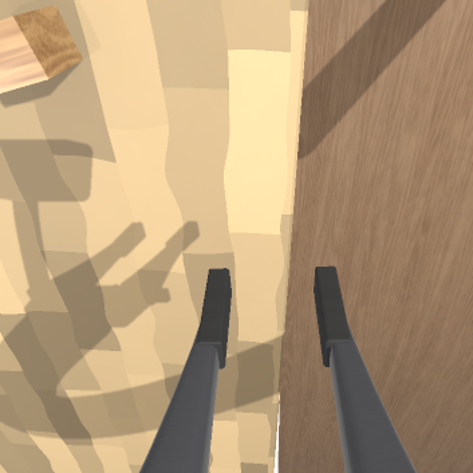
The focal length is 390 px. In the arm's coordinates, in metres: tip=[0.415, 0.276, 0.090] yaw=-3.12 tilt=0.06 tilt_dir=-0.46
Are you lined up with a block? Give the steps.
Block: at (22, 48)
Going straight down, the gripper lands at: (280, 134)
Error right in the image ≈ -0.121 m
Error up in the image ≈ 0.061 m
Image right, in the arm's axes = (cos(yaw), sin(yaw)) = (cos(-3.12), sin(-3.12)) = (-1.000, -0.022)
Image up, in the arm's axes = (-sin(yaw), cos(yaw)) = (0.022, -1.000)
Move = error right * image right + error up * image up = -0.121 * (-1.000, -0.022) + 0.061 * (0.022, -1.000) = (0.122, -0.058) m
New position = tip + move = (0.415, 0.276) + (0.122, -0.058) = (0.537, 0.218) m
Length of the move = sqrt(0.122^2 + (-0.058)^2) = 0.135 m
Lined up (within 0.02 m)? 0.135 >= 0.02, so no
